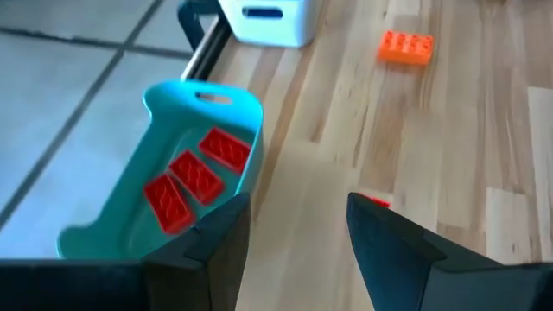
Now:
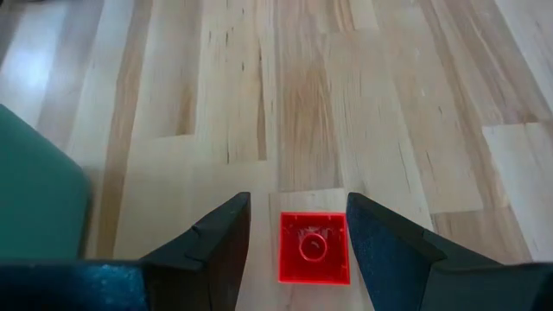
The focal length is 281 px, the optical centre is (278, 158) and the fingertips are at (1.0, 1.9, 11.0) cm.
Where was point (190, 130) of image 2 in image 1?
[317, 140]
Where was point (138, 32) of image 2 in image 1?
[300, 75]
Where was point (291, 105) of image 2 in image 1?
[377, 142]
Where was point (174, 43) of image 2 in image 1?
[319, 88]
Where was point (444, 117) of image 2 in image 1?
[465, 175]
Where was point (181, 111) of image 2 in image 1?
[315, 128]
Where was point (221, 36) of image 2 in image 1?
[346, 91]
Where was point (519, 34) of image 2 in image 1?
[537, 140]
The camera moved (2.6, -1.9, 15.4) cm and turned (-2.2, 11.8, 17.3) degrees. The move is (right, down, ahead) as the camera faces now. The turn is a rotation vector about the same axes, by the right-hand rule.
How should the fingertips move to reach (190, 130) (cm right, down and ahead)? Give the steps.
Same point in image 1: (317, 140)
Lens distortion: small
With the camera's turn undone = (317, 140) rotated by (2.2, -11.8, -17.3) degrees = (251, 127)
Disparity in x = 251 − 190 = 61 px
Pixels from centre = 251 − 278 = -27 px
Depth = (focal length × move right − pixels from centre × move ahead) ÷ disparity = (281 × 2.6 − (-27) × 15.4) ÷ 61 = (730.6 − (-415.8)) ÷ 61 = 1146.4 ÷ 61 = 18.8 cm
Right of the camera = (x − centre x) × depth ÷ focal length = (190 − 278) × 18.8 ÷ 281 = -5.9 cm
Down from the camera = (y − centre y) × depth ÷ focal length = (130 − 158) × 18.8 ÷ 281 = -1.9 cm
From the fingertips = (right, down, depth) − fingertips = (-5.9, -1.9, 18.8) − (1.0, 1.9, 11.0) = (-6.9, -3.8, 7.8) cm
Between the fingers? no
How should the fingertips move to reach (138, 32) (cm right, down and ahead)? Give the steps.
Same point in image 1: (300, 75)
Lens distortion: small
With the camera's turn undone = (300, 75) rotated by (2.2, -11.8, -17.3) degrees = (214, 68)
Disparity in x = 214 − 138 = 76 px
Pixels from centre = 214 − 278 = -64 px
Depth = (focal length × move right − pixels from centre × move ahead) ÷ disparity = (281 × 2.6 − (-64) × 15.4) ÷ 76 = (730.6 − (-985.6)) ÷ 76 = 1716.2 ÷ 76 = 22.6 cm
Right of the camera ≈ -11.4 cm
Down from the camera ≈ -10.3 cm
From the fingertips = (right, down, depth) − fingertips = (-11.4, -10.3, 22.6) − (1.0, 1.9, 11.0) = (-12.4, -12.2, 11.6) cm
Between the fingers? no
